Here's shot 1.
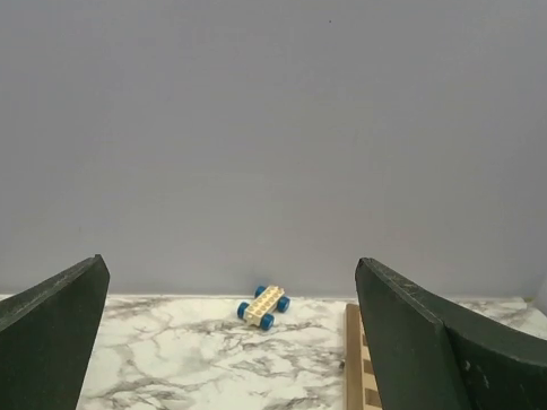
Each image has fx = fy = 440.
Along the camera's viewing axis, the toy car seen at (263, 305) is 769 mm out.
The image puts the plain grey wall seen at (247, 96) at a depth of 675 mm.
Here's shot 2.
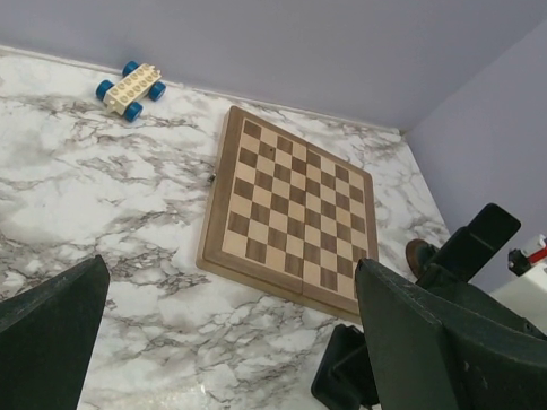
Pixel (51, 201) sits 488 mm from the camera.
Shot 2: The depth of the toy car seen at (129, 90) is 598 mm.
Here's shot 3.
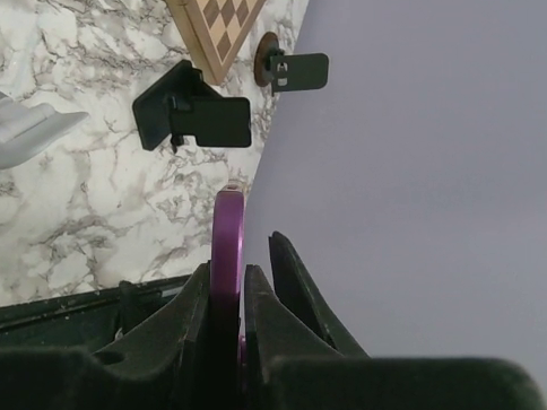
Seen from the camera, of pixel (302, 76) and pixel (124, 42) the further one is pixel (302, 76).
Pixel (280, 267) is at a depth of 213 mm.
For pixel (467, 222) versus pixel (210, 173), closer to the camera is pixel (210, 173).
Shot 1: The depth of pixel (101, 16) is 582 mm.
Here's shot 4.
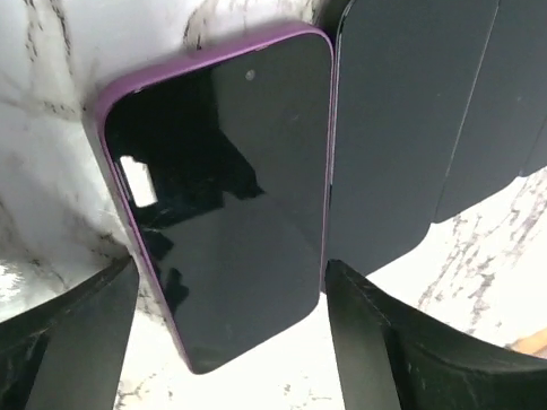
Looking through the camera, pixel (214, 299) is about 169 mm away.
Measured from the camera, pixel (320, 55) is 132 mm away.
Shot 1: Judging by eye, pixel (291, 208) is 781 mm from the camera.
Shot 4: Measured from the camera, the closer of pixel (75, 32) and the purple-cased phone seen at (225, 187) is pixel (75, 32).
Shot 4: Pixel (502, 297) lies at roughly 427 mm from the camera.
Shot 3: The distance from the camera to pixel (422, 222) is 852 mm.
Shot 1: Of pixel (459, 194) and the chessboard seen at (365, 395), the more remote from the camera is pixel (459, 194).
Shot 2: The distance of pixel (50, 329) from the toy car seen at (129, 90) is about 547 mm.
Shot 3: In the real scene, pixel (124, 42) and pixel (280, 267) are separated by 340 mm, point to point.
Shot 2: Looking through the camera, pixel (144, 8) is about 581 mm away.
